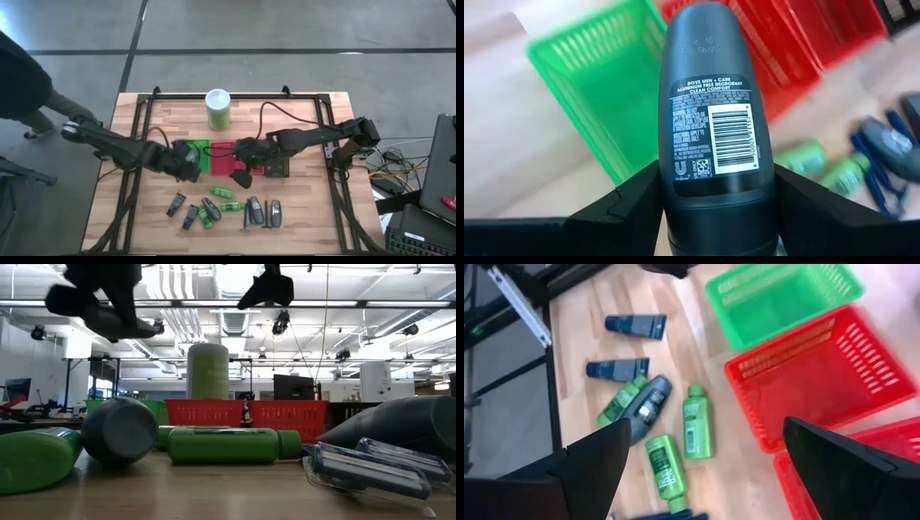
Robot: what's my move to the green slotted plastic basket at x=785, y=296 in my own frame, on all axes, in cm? Right: 12 centimeters, up: 7 centimeters and forward: 26 centimeters.
